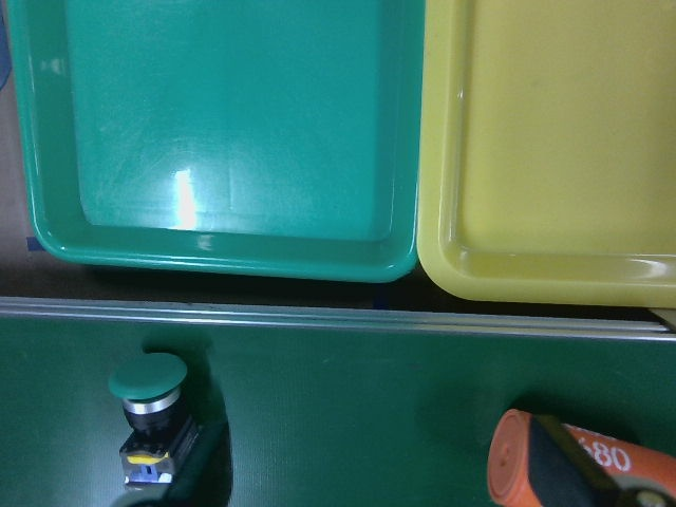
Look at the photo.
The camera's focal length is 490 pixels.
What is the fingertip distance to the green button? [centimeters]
15.2 cm
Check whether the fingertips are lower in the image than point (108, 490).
No
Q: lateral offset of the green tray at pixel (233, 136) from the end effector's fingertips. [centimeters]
Left 7.9 cm
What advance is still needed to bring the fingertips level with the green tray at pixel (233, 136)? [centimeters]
16.2 cm
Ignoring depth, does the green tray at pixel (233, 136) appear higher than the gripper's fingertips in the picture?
Yes
